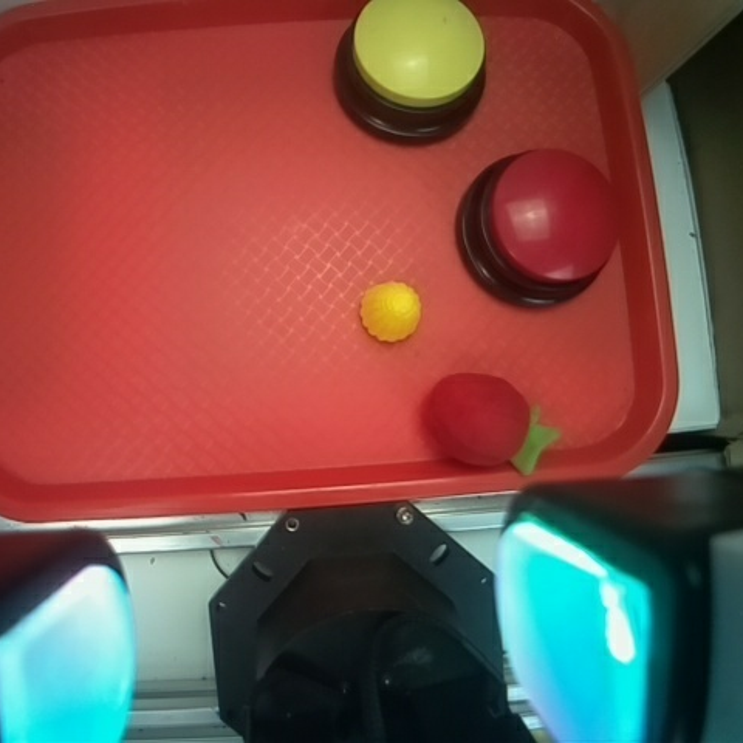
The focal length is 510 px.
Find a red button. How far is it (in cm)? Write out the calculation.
Pixel: (554, 220)
Edge pixels: (554, 150), (554, 282)
Span in pixels = 282 - 150 = 132 px
Actual span: about 6.9 cm
Distance = focal length * actual span / span in pixels = 510 * 6.9 / 132 = 26.7 cm
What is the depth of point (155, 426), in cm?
28.2
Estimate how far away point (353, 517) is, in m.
0.27
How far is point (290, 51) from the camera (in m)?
0.30
